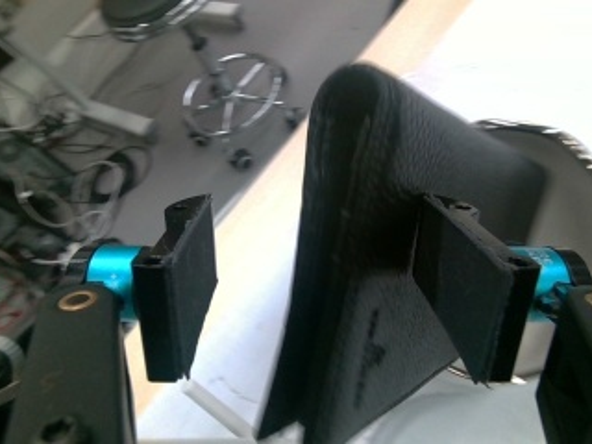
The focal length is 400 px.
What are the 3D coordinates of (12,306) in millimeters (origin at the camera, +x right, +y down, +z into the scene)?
(-938, 278, 1282)

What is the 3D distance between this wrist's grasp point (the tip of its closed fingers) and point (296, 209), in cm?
23.6

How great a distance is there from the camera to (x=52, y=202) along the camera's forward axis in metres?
1.34

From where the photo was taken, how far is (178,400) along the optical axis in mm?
303

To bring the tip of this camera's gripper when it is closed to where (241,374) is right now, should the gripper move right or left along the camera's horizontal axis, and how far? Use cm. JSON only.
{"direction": "left", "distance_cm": 4.6}

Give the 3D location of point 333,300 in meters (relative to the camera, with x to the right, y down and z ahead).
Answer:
(0.009, 0.018, 0.095)

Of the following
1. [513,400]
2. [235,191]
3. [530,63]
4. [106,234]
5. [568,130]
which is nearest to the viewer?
[513,400]

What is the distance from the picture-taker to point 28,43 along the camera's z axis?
4.293 ft

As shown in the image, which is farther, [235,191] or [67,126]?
[67,126]

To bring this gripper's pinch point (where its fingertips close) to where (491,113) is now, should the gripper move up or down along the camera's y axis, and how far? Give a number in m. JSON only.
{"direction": "up", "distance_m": 0.095}

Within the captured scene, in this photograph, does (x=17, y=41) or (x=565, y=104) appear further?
(x=17, y=41)

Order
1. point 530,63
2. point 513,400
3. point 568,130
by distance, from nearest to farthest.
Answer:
point 513,400, point 568,130, point 530,63

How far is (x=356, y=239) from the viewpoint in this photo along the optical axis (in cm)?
9.3

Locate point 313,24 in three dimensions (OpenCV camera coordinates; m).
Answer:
(0.061, -0.701, 1.426)

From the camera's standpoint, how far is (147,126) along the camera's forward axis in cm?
135.4

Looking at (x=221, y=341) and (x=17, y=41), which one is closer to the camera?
(x=221, y=341)

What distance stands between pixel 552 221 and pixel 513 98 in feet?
0.50

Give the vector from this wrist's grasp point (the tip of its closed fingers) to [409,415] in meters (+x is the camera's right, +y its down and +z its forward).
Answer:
(0.065, 0.113, 0.138)

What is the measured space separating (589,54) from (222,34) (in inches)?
58.93

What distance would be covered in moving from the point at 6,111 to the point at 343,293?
7.074ft

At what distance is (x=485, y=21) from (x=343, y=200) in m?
0.37

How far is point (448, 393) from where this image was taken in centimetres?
25.0

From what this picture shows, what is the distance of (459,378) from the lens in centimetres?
24.6

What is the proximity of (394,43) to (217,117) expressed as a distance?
99.9cm

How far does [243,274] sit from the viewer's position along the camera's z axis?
33.5 centimetres

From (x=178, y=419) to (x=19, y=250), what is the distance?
3.978 ft

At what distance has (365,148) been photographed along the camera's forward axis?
0.09 m
